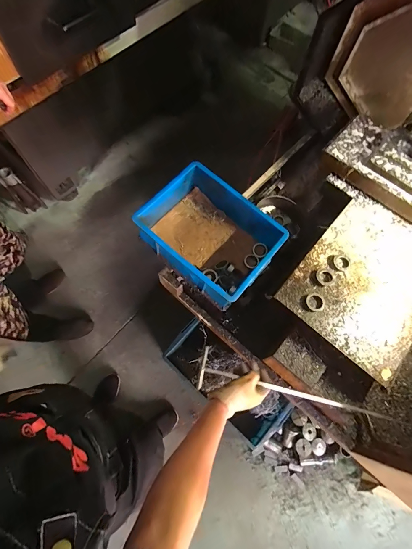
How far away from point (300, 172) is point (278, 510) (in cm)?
140.1

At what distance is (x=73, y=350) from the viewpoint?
142.3cm

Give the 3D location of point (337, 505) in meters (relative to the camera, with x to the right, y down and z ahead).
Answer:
(0.567, 0.993, 1.225)

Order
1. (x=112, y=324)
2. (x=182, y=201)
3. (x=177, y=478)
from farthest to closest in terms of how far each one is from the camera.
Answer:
(x=112, y=324), (x=182, y=201), (x=177, y=478)

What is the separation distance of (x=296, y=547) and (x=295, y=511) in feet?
0.39

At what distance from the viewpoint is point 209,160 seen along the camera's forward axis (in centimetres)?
183.7

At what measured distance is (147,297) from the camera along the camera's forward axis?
1588 millimetres

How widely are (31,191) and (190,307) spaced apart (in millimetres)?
1510

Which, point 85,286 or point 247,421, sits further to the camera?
point 85,286

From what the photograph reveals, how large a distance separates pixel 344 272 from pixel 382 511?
120.2cm

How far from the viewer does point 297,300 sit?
2.276ft

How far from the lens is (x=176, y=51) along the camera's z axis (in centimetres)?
200.1

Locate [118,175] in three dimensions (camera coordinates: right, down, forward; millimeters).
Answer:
(-593, -676, 1938)

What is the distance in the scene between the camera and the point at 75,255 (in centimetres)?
168.5

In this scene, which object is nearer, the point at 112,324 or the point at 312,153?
the point at 312,153

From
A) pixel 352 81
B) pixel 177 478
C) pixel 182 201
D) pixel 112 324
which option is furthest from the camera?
pixel 112 324

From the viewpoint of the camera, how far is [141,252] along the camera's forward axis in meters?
1.70

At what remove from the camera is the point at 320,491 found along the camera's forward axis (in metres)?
1.24

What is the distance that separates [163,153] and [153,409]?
158.7 centimetres

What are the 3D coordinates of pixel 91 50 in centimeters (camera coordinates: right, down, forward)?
(-46.8, -91.9, 116.9)

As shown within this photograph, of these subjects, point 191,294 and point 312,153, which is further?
point 312,153

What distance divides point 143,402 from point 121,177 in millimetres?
1405

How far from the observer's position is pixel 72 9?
96.4 cm
